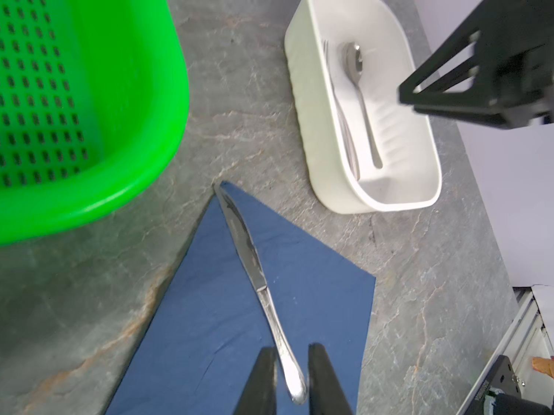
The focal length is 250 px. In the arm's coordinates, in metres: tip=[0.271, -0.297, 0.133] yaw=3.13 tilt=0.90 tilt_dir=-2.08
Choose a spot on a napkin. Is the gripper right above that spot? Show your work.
Napkin: at (204, 315)
Going straight down, the gripper lands at: (285, 363)
Error right in the picture ≈ -0.001 m
Error up in the picture ≈ 0.012 m
Picture right, in the arm's axes = (cos(yaw), sin(yaw)) = (cos(3.13), sin(3.13)) = (-1.000, 0.012)
Picture up, in the arm's axes = (-sin(yaw), cos(yaw)) = (-0.012, -1.000)
Move = error right * picture right + error up * picture up = -0.001 * (-1.000, 0.012) + 0.012 * (-0.012, -1.000) = (0.001, -0.012) m
Target = tip + move = (0.271, -0.297) + (0.001, -0.012) = (0.272, -0.309) m
Distance to move = sqrt(0.001^2 + (-0.012)^2) = 0.012 m
Lined up (within 0.02 m)? 0.012 < 0.02, so yes
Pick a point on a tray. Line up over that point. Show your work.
Tray: at (312, 154)
Going straight down, the gripper lands at: (285, 363)
Error right in the picture ≈ 0.090 m
Error up in the picture ≈ 0.157 m
Picture right, in the arm's axes = (cos(yaw), sin(yaw)) = (cos(3.13), sin(3.13)) = (-1.000, 0.012)
Picture up, in the arm's axes = (-sin(yaw), cos(yaw)) = (-0.012, -1.000)
Move = error right * picture right + error up * picture up = 0.090 * (-1.000, 0.012) + 0.157 * (-0.012, -1.000) = (-0.092, -0.156) m
Target = tip + move = (0.271, -0.297) + (-0.092, -0.156) = (0.179, -0.453) m
Distance to move = sqrt((-0.092)^2 + (-0.156)^2) = 0.181 m
Lined up before moving (within 0.02 m)? 0.181 >= 0.02, so no
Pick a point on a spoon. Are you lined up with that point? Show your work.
Spoon: at (362, 96)
Going straight down, the gripper lands at: (285, 363)
Error right in the picture ≈ 0.189 m
Error up in the picture ≈ 0.276 m
Picture right, in the arm's axes = (cos(yaw), sin(yaw)) = (cos(3.13), sin(3.13)) = (-1.000, 0.012)
Picture up, in the arm's axes = (-sin(yaw), cos(yaw)) = (-0.012, -1.000)
Move = error right * picture right + error up * picture up = 0.189 * (-1.000, 0.012) + 0.276 * (-0.012, -1.000) = (-0.192, -0.274) m
Target = tip + move = (0.271, -0.297) + (-0.192, -0.274) = (0.079, -0.571) m
Distance to move = sqrt((-0.192)^2 + (-0.274)^2) = 0.335 m
Lined up (within 0.02 m)? 0.335 >= 0.02, so no
